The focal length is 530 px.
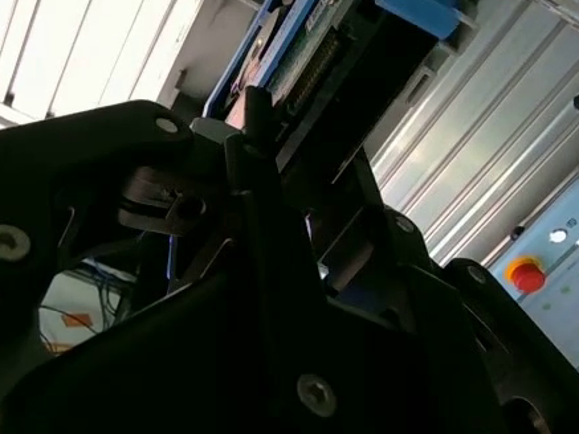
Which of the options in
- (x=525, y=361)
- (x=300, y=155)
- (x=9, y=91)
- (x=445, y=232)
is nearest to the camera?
(x=525, y=361)

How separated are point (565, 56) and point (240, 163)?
45.5cm

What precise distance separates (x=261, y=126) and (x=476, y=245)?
0.503 meters

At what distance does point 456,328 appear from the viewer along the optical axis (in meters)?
0.095

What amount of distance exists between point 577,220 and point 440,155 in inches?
5.69

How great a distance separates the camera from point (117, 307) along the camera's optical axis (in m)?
1.512

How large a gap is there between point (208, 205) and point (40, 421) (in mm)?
61

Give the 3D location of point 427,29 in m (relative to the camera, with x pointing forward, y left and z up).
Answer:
(0.116, -0.031, 0.042)

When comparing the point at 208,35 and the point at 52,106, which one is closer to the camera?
the point at 208,35

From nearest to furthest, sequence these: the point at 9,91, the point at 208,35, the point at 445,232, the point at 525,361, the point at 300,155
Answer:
the point at 525,361 → the point at 300,155 → the point at 208,35 → the point at 9,91 → the point at 445,232

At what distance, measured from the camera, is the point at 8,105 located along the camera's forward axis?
475 mm

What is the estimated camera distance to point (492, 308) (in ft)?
0.378

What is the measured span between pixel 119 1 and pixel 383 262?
40.0cm

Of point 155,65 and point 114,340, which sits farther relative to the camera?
point 155,65

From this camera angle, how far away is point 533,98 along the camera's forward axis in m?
0.485

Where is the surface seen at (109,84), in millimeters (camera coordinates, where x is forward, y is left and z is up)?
(465, 166, 123)

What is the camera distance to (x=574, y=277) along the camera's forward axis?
572 millimetres

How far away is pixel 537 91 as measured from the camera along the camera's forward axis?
18.97 inches

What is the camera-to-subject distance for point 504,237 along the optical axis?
576 mm

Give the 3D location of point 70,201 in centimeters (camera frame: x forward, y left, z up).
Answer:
(9.0, 3.8, 0.3)

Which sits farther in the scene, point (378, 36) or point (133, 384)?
point (378, 36)

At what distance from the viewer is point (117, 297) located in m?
1.508

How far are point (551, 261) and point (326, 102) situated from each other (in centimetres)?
49.8
